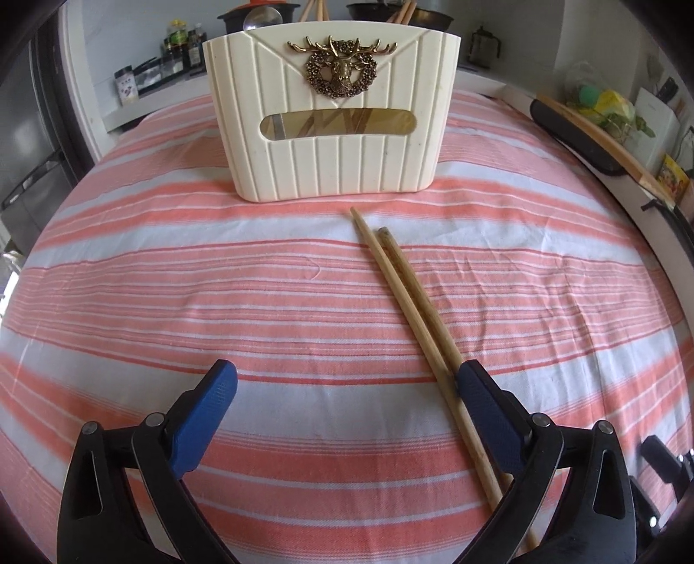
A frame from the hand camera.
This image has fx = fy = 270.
Q1. Between the spot at (250, 448) and the spot at (208, 230), what's the distance (mm)?
A1. Looks like 142 millimeters.

Q2. Depth difference? the spot at (532, 292) vs. the spot at (315, 366). In mm, please.
A2. It's 25 millimeters farther away.

Q3. I'm trying to figure out if the spot at (412, 63) or the spot at (155, 309) is closer to the camera. Which?
A3. The spot at (412, 63).

Q4. Distance of the spot at (315, 366) relative to the spot at (210, 316) (mm)?
A4. ~63 millimeters

